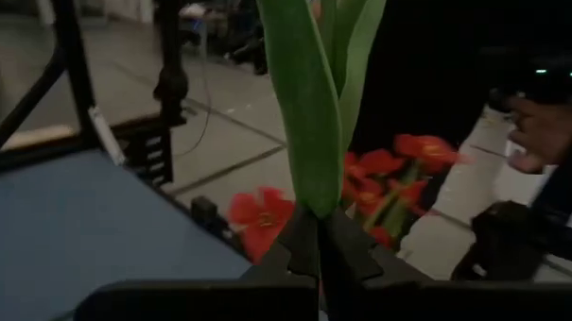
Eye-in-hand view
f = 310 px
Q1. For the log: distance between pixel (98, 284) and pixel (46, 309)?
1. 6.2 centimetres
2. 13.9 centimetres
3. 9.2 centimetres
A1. 1

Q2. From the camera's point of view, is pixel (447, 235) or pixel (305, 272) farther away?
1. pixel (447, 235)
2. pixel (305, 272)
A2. 1

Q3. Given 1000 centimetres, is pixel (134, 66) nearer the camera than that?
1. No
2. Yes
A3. 2

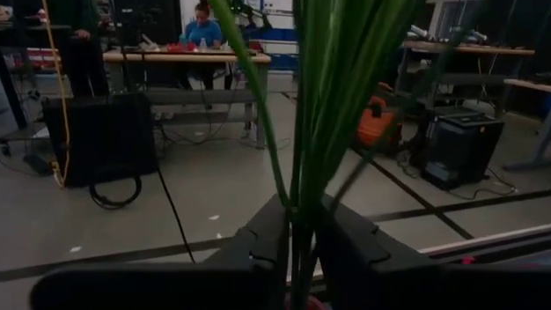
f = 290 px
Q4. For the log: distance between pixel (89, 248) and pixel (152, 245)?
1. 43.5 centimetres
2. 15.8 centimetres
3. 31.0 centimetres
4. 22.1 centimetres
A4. 3

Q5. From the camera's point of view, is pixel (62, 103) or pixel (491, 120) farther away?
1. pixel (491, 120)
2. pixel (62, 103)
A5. 1

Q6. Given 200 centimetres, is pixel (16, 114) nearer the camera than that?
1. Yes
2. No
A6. 2

